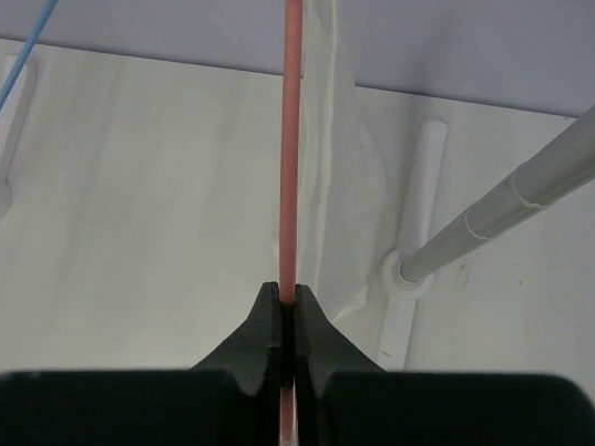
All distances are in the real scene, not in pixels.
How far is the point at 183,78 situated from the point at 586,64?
452mm

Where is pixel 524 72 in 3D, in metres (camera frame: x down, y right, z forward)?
(-0.162, 0.245, 0.470)

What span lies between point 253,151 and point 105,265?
8.63 inches

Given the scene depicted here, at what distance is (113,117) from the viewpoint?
54.2cm

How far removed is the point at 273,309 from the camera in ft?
0.370

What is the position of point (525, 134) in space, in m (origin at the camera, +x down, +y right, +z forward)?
(-0.107, 0.276, 0.527)

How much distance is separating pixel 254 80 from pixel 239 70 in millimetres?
24

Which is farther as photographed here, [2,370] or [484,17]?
[2,370]

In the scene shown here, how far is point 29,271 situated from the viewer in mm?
500

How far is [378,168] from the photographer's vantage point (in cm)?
51.4

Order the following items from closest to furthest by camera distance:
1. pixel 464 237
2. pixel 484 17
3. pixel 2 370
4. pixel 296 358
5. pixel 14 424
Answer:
pixel 14 424 → pixel 296 358 → pixel 464 237 → pixel 484 17 → pixel 2 370

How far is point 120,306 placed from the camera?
48.9 centimetres

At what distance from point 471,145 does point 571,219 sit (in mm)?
142

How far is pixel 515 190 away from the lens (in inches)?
7.39

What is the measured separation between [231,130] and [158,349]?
271 mm

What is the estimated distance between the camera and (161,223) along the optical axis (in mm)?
511

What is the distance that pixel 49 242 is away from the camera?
50.8 cm

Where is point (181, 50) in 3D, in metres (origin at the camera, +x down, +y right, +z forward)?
(-0.213, -0.144, 0.537)

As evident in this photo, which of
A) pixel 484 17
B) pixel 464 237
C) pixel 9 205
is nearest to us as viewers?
pixel 464 237

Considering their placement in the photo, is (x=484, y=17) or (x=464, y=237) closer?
(x=464, y=237)

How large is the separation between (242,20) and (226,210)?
208 mm

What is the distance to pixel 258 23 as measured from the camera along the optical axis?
0.464 metres

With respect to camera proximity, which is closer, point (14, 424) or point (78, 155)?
point (14, 424)
